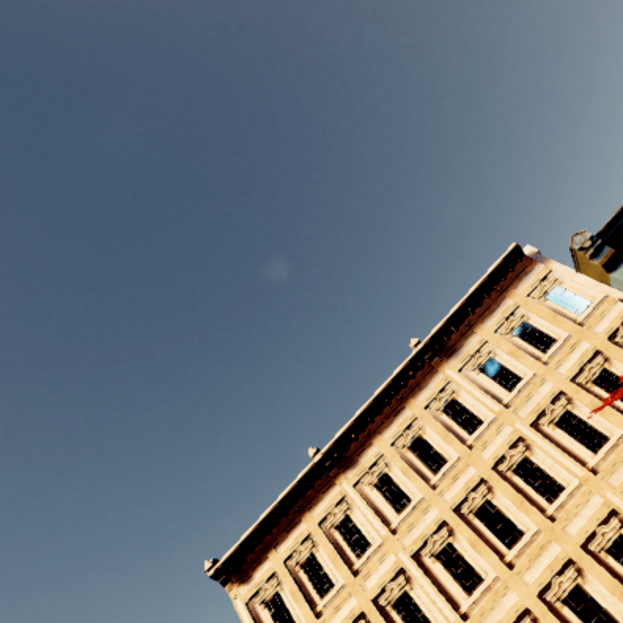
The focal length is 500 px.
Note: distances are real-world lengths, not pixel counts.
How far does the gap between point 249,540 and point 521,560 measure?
866cm

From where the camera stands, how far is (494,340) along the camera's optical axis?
1565 centimetres

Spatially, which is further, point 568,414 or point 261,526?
point 261,526

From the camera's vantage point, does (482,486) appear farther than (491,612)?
Yes

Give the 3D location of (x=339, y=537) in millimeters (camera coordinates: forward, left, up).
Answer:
(15194, -919, -7072)

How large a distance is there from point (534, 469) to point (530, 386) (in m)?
2.47

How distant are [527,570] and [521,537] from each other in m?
0.84

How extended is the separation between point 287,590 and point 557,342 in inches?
447

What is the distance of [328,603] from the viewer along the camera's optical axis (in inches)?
562

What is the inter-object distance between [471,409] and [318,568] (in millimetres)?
6810

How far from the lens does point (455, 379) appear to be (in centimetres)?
1571

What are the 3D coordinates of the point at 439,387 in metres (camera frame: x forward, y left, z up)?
(15.90, -4.25, -2.53)

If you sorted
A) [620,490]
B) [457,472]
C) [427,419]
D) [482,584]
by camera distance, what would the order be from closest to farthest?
1. [620,490]
2. [482,584]
3. [457,472]
4. [427,419]

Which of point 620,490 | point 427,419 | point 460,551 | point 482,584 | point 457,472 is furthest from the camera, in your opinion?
point 427,419

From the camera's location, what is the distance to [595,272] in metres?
14.6

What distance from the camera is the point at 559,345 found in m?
14.4

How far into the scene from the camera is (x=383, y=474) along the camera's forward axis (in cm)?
1553

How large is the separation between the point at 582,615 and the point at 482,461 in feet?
14.5

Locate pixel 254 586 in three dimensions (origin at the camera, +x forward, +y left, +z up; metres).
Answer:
(15.76, 1.76, -8.80)

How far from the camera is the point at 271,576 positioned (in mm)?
15734

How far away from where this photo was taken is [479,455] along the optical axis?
45.8ft

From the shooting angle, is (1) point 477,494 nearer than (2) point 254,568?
Yes

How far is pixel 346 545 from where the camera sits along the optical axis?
48.9 feet
